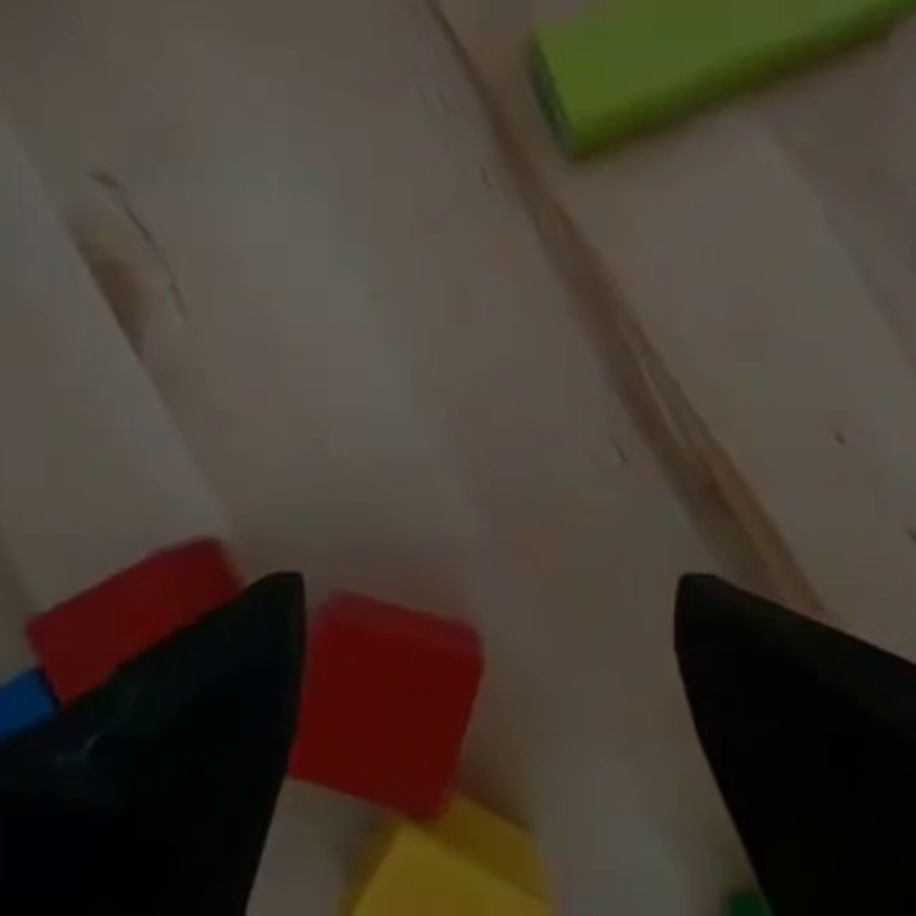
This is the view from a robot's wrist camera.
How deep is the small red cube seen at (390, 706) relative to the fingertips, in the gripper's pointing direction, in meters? 0.022 m
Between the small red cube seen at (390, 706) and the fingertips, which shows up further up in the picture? The fingertips
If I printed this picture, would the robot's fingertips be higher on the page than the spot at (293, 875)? Yes
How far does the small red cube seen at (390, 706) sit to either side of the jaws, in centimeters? Left 1.5 cm
